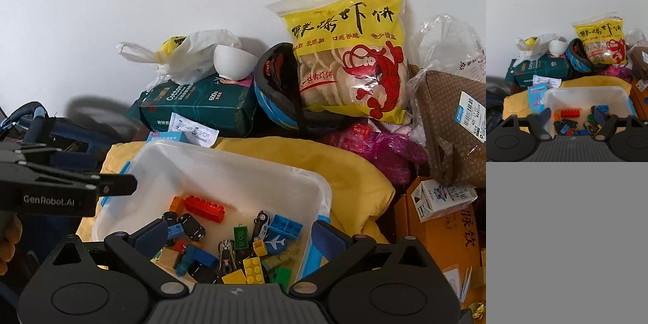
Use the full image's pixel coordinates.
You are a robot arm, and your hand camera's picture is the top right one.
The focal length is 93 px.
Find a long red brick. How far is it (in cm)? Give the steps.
Pixel: (570, 113)
Endpoints: (560, 114), (580, 113)
Size in the image = √((580 − 560)² + (114 − 113)²) = 20 px
True size ≈ 7.6 cm
Depth = focal length × true size / size in the image = 93 × 7.6 / 20 = 35.3 cm
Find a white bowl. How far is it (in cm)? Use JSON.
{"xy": [557, 47], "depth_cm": 40.3}
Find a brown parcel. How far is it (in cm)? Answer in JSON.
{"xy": [647, 61], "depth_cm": 35.9}
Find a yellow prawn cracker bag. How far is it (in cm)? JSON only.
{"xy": [602, 41], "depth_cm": 39.4}
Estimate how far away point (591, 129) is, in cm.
32.8
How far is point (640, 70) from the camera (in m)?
0.345
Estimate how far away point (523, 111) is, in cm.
33.8
